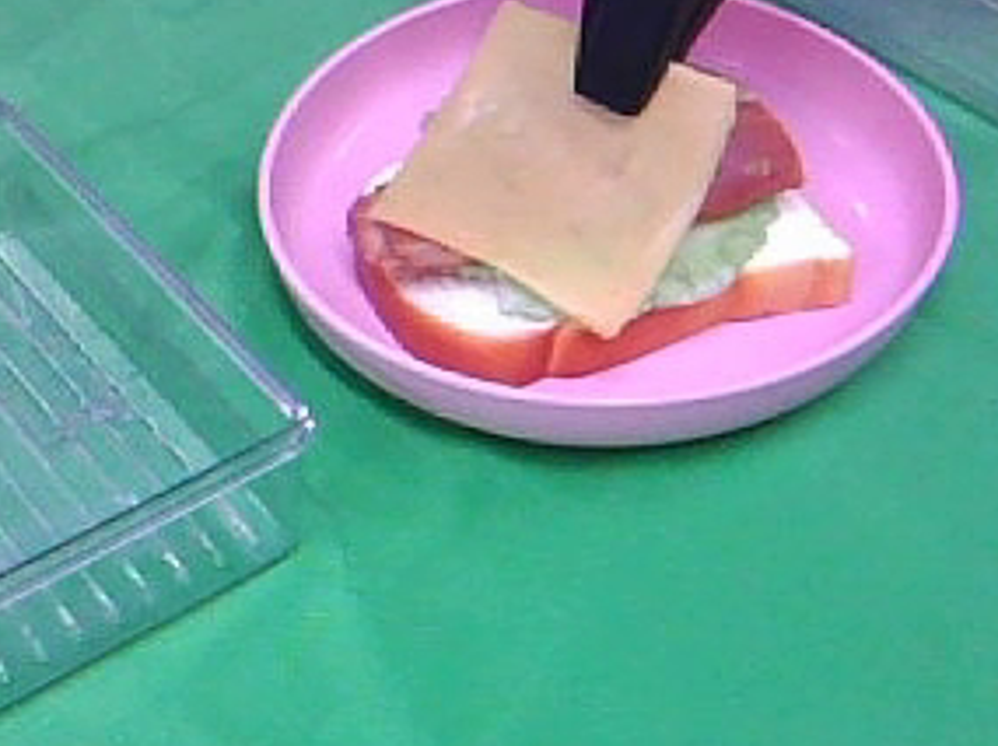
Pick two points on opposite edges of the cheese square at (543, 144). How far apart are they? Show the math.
True size ~ 8.4 cm
Opposite edges: (451, 96), (693, 223)
Apparent size = sqrt((693 - 451)**2 + (223 - 96)**2) = 273 px
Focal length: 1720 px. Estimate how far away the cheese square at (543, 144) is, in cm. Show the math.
Distance = focal length * true size / apparent size = 1720 * 8.4 / 273 = 52.9 cm
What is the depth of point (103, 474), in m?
0.494
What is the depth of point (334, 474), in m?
0.492
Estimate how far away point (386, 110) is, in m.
0.578
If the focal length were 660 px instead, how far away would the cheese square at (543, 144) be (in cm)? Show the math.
Distance = focal length * true size / apparent size = 660 * 8.4 / 273 = 20.3 cm
